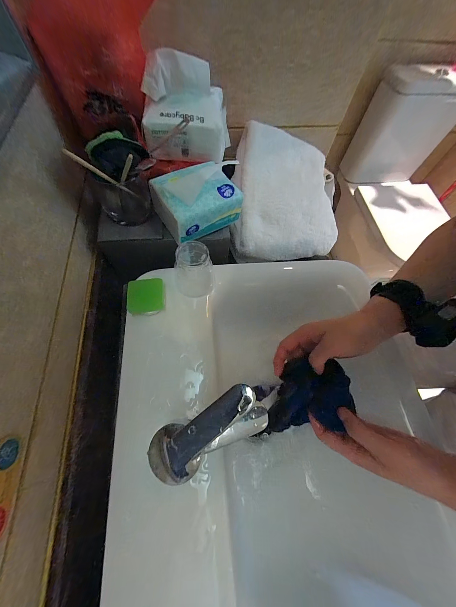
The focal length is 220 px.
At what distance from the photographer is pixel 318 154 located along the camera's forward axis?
0.520 m

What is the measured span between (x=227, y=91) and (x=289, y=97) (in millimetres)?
122

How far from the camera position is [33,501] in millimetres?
220

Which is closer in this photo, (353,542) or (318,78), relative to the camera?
(353,542)

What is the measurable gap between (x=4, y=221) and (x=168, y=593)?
1.494 ft

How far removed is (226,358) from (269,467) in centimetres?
19.6

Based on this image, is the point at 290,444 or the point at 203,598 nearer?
the point at 203,598

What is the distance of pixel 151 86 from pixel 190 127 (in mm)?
69

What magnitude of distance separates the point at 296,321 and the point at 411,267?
20.1 centimetres

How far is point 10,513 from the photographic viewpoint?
0.194 meters

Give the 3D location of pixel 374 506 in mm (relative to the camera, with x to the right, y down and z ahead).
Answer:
(217, 302, 328)

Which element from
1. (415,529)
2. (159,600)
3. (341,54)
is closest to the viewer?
(159,600)

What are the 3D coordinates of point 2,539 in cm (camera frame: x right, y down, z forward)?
(-18.8, 19.8, 18.5)

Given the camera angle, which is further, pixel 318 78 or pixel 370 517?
pixel 318 78

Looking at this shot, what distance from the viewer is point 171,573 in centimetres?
27.5

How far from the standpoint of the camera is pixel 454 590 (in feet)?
0.840

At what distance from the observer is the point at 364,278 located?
1.387ft

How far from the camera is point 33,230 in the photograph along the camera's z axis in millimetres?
256

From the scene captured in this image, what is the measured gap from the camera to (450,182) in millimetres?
1219

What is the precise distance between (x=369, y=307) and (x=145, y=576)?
429 mm

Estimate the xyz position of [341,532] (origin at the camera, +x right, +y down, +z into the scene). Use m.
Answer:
(0.162, 0.328, 0.316)

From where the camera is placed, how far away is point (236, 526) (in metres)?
0.321

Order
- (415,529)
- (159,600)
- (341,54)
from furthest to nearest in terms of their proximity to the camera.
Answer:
(341,54), (415,529), (159,600)
